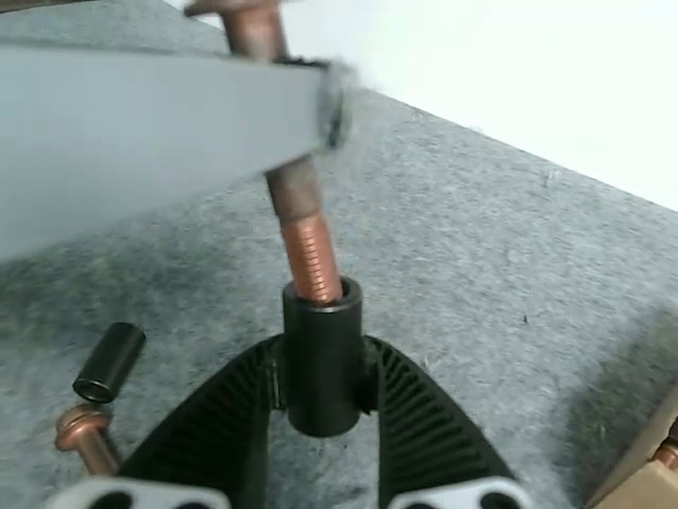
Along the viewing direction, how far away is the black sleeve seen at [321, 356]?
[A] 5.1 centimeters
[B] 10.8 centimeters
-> B
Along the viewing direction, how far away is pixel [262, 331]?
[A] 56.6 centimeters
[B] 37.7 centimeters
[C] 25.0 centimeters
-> C
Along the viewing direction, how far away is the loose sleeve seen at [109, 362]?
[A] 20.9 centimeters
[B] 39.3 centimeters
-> A
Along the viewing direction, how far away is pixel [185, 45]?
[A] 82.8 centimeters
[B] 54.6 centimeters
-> B
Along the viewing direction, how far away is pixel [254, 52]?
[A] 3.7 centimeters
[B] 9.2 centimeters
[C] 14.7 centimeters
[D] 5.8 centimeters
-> B
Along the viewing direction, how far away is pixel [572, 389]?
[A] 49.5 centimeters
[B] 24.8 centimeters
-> B
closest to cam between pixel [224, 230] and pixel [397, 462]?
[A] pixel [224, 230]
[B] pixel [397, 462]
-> B
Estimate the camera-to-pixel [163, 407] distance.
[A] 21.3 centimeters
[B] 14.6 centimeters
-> A
